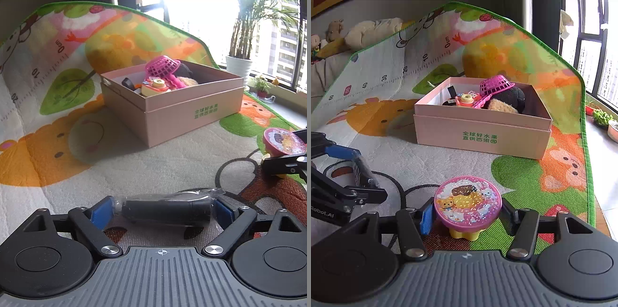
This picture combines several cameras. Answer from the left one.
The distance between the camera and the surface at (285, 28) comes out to 1.138 meters.
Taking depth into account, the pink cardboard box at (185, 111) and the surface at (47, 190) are 0.204 meters apart.
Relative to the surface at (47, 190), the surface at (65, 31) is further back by 0.183 meters.
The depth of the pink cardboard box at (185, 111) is 0.226 meters.
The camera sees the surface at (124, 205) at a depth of 0.133 meters.
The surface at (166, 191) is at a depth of 0.176 meters.
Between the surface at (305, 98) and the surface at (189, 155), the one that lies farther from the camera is the surface at (305, 98).
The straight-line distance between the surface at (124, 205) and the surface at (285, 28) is 2.267 meters.
